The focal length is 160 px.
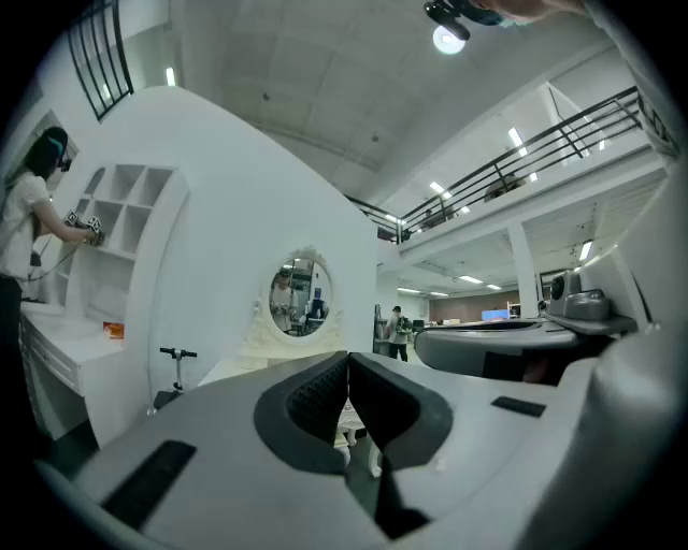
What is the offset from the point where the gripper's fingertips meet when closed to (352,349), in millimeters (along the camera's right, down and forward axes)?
(44, 531, 1065)

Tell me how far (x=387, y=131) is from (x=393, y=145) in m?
0.449

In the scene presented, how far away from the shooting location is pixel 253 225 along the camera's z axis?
1018mm

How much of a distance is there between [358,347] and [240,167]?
1724 mm

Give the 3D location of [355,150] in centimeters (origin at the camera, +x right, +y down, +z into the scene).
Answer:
(28.3, -349.6, 398.0)

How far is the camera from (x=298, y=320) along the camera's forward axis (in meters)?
1.072

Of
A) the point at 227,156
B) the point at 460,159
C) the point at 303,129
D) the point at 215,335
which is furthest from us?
the point at 303,129

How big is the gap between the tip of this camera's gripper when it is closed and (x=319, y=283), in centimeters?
109.6

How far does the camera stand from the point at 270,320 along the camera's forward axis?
0.972 meters

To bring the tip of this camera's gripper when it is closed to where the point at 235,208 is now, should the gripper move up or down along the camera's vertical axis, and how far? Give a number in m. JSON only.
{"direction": "up", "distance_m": 0.510}

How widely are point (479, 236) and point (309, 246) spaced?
248.2 centimetres

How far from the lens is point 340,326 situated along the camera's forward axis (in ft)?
3.831

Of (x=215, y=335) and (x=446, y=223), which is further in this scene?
(x=446, y=223)

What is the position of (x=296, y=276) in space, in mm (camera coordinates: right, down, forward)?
(-348, 22, 1121)

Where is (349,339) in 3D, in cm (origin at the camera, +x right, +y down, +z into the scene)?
(3.5, 50.7, 118.1)

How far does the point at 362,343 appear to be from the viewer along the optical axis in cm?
122.9

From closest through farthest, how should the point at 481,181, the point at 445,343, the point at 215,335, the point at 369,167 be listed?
the point at 445,343 < the point at 215,335 < the point at 481,181 < the point at 369,167

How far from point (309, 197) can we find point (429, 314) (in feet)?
20.167

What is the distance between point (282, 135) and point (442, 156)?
161.14 inches

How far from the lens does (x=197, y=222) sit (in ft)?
2.778

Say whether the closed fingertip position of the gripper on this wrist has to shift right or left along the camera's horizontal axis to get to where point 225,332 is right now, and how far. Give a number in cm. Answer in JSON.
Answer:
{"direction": "left", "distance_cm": 74.5}

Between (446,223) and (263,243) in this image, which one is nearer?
(263,243)

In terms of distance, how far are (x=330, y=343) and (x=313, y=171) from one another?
146.4 centimetres

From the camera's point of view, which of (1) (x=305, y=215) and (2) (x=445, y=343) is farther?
(1) (x=305, y=215)

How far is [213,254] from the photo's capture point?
34.54 inches

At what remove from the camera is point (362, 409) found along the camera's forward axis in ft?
0.288

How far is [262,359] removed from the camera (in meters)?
0.813
